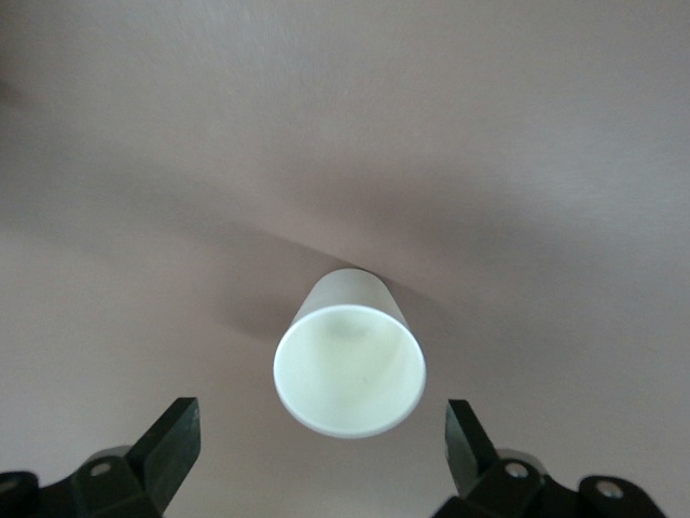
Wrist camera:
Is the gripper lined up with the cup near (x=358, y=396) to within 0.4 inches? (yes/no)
no
